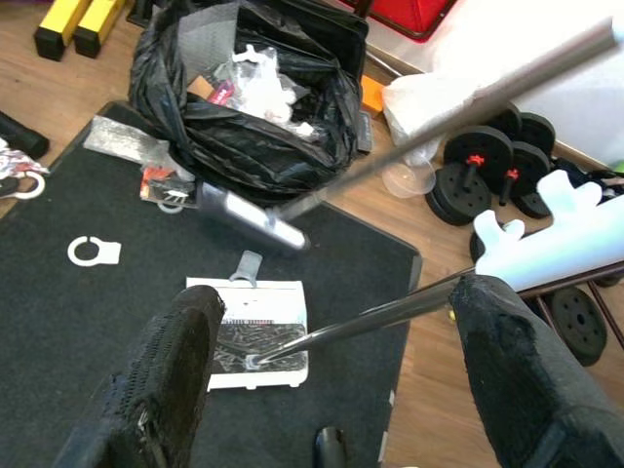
<question>Find the depth of the spot at pixel x=164, y=290. A rough figure will do.</question>
<answer>Its depth is about 83 cm.</answer>
<question>Of the spot at pixel x=338, y=450 and the spot at pixel x=242, y=240, which is a longer way from the camera?</question>
<answer>The spot at pixel x=242, y=240, I'd say.</answer>
<question>Find the distance between the spot at pixel x=247, y=65 and the spot at pixel x=338, y=450. A rough figure will do.</question>
<answer>About 87 cm, straight-line.</answer>
<question>Estimate the distance between the camera and the spot at pixel x=480, y=161. A rough figure will do.</question>
<answer>Roughly 124 cm from the viewpoint.</answer>
<question>Between the spot at pixel x=242, y=240 and the spot at pixel x=164, y=290, how far is it? A rough figure will do.</question>
<answer>Just about 21 cm.</answer>
<question>In the actual world, the spot at pixel x=349, y=52 is how far from the spot at pixel x=480, y=161? A rough figure will do.</question>
<answer>Best guess: 55 cm.</answer>
<question>Depth estimate for the spot at pixel x=318, y=249, please. A rough figure will do.</question>
<answer>100 cm, roughly.</answer>
<question>In this picture, how far from the camera is the spot at pixel x=247, y=65? A rough figure will do.</question>
<answer>The camera is 93 cm from the spot at pixel x=247, y=65.</answer>
